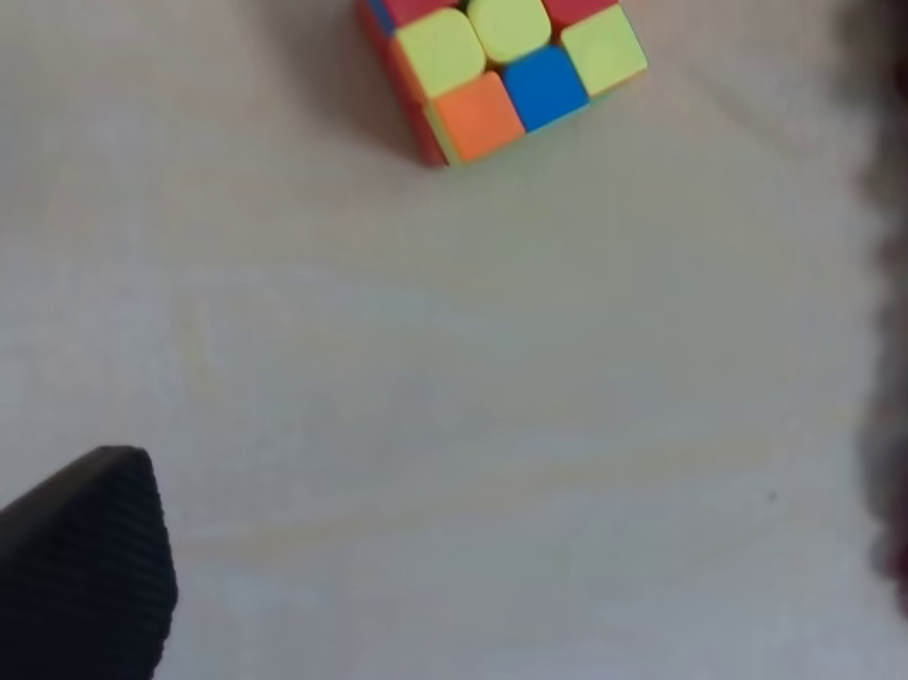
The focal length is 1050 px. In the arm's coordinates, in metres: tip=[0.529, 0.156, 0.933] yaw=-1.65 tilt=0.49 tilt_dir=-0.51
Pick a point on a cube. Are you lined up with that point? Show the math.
Cube: at (499, 16)
Spot straight below the gripper: (425, 381)
Offset right in the picture ≈ 0.015 m
Offset up in the picture ≈ 0.094 m
Picture right, in the arm's axes = (cos(yaw), sin(yaw)) = (cos(-1.65), sin(-1.65)) = (-0.079, -0.997)
Picture up, in the arm's axes = (-sin(yaw), cos(yaw)) = (0.997, -0.079)
Move = offset right * picture right + offset up * picture up = 0.015 * (-0.079, -0.997) + 0.094 * (0.997, -0.079) = (0.093, -0.022) m
New position = tip + move = (0.529, 0.156) + (0.093, -0.022) = (0.622, 0.134) m
Distance to move = sqrt(0.093^2 + (-0.022)^2) = 0.096 m
Lined up (within 0.02 m)? 0.096 >= 0.02, so no
